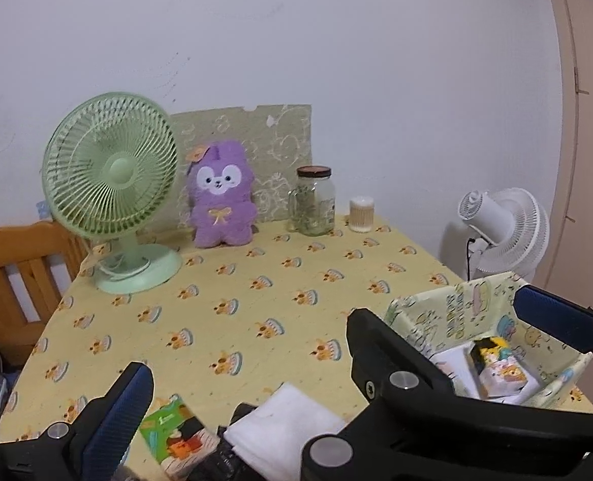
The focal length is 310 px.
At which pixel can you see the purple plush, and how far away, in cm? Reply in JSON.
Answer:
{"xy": [221, 196], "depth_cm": 59.7}

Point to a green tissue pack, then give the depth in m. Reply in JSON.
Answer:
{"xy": [179, 437], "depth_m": 0.211}

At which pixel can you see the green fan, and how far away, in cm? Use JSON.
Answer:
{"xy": [113, 189], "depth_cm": 36.4}

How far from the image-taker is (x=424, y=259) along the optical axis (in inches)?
22.16

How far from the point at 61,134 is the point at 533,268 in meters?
1.003

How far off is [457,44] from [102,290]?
1072 mm

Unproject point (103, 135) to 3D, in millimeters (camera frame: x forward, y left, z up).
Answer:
(344, 251, 149)

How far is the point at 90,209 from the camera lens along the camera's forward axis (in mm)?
359

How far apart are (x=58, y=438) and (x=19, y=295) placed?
0.886 metres

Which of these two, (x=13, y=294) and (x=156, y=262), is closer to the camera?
(x=156, y=262)

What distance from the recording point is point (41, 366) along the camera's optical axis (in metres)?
0.290

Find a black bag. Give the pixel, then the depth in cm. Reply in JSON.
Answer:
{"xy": [225, 475], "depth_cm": 17.9}

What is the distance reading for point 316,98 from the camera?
67.1cm

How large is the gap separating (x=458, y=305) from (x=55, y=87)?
83.8 cm

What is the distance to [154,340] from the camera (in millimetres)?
362

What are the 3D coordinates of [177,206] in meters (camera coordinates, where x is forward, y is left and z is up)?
(0.678, 0.270, 0.082)

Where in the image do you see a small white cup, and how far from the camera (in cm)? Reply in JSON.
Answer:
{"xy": [362, 215], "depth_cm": 67.6}

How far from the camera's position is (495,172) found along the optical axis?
882 mm

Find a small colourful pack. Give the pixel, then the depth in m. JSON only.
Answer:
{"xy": [499, 369], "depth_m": 0.255}

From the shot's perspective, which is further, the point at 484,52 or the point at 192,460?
the point at 484,52

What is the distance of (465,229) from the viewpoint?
0.931 metres

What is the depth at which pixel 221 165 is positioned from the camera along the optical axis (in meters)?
0.613

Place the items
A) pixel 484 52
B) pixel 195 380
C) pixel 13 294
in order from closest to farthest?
pixel 195 380
pixel 13 294
pixel 484 52
